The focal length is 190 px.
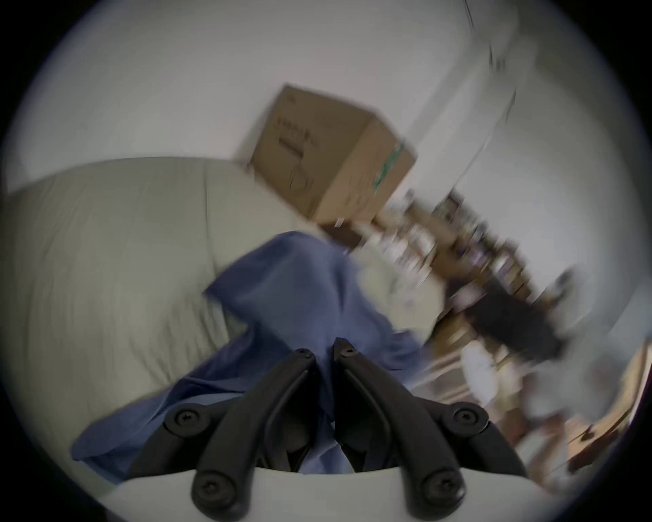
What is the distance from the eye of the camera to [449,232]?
1400 mm

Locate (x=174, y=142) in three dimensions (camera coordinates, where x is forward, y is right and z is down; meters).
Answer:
(0.579, -0.685, -0.540)

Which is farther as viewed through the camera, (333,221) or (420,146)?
(420,146)

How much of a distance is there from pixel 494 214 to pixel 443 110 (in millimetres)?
1497

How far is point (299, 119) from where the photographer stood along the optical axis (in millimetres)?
671

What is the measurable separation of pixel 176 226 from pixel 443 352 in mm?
1493

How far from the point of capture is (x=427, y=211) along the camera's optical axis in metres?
1.50

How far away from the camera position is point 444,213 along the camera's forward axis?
7.484 feet

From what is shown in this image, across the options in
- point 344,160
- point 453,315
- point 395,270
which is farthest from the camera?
point 453,315

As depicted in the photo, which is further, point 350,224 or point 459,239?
point 459,239

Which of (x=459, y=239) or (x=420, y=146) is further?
(x=420, y=146)

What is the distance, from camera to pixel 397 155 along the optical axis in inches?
29.68

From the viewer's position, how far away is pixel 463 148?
1.87m

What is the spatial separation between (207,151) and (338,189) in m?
0.69

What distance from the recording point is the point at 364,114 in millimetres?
504

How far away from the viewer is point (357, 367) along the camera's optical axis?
0.08 metres

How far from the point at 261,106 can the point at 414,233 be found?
3.841ft

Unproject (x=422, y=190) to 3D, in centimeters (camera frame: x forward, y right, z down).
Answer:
(240.5, 135.6, -100.7)

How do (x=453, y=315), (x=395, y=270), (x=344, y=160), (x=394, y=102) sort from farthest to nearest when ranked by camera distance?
(x=394, y=102) > (x=453, y=315) > (x=395, y=270) > (x=344, y=160)

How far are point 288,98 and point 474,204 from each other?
2592mm

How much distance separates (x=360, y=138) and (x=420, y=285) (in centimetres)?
61.8

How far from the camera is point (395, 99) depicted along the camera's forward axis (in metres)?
1.18

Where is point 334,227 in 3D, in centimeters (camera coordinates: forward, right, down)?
(80.3, 3.4, -14.5)
